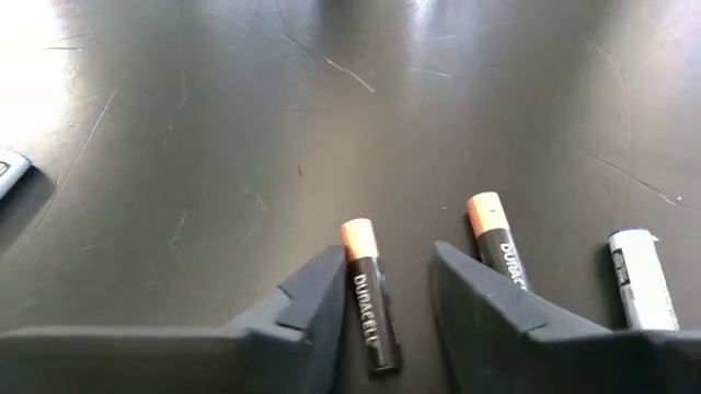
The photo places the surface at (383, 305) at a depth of 8.5 cm.
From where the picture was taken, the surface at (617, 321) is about 8.6 cm away.
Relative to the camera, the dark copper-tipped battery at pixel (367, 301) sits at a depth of 8.6 cm.
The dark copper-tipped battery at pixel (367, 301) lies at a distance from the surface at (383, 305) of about 0.4 cm.
